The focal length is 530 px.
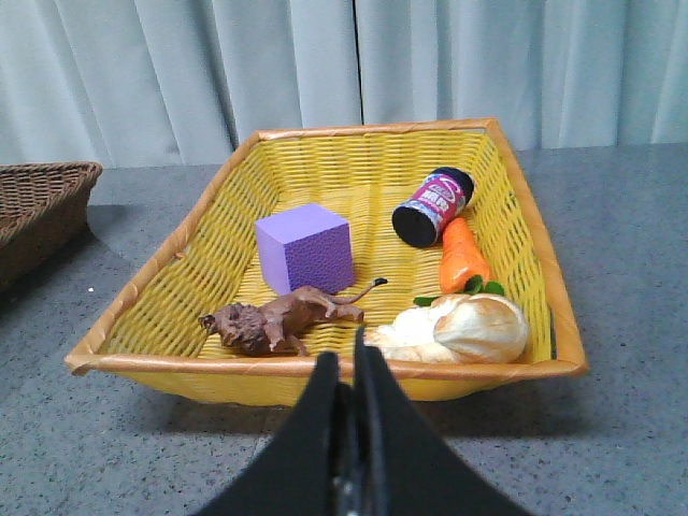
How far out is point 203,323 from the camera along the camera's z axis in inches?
15.12

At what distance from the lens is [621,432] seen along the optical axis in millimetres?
307

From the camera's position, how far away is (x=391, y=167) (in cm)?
61.6

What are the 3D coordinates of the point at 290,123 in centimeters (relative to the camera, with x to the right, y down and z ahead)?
(-7.1, -17.6, 76.1)

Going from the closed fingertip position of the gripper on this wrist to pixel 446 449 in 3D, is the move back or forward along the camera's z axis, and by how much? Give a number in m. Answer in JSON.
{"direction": "back", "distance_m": 0.042}

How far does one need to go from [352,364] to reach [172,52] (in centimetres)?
70.7

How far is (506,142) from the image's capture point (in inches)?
20.66

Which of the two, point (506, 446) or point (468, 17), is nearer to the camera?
point (506, 446)

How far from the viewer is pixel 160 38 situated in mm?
703

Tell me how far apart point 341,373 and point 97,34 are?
2.511ft

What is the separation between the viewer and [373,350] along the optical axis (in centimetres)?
11.2

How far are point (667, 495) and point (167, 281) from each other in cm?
34.3

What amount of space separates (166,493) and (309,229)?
0.680 feet

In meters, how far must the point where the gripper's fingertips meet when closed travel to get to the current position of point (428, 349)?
0.190

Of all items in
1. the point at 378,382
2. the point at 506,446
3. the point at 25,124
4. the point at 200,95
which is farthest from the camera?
the point at 25,124

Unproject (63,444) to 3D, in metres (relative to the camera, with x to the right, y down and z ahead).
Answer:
(-0.176, 0.127, 0.340)

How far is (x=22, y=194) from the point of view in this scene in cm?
64.9

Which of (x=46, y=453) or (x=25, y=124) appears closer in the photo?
(x=46, y=453)

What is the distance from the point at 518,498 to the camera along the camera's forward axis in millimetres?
278

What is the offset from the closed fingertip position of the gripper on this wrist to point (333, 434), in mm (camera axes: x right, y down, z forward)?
(-4, -3, -34)

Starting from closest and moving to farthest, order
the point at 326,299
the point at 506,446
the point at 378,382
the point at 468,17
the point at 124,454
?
the point at 378,382
the point at 506,446
the point at 124,454
the point at 326,299
the point at 468,17

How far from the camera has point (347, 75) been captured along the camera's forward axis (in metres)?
0.700

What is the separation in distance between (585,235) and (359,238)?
215 mm

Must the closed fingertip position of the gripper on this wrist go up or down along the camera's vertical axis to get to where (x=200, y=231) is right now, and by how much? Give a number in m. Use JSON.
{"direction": "up", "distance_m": 0.044}

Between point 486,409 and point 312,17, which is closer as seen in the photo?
point 486,409

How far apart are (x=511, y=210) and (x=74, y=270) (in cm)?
42.7

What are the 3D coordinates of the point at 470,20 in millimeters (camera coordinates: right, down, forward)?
(157, -272, 647)
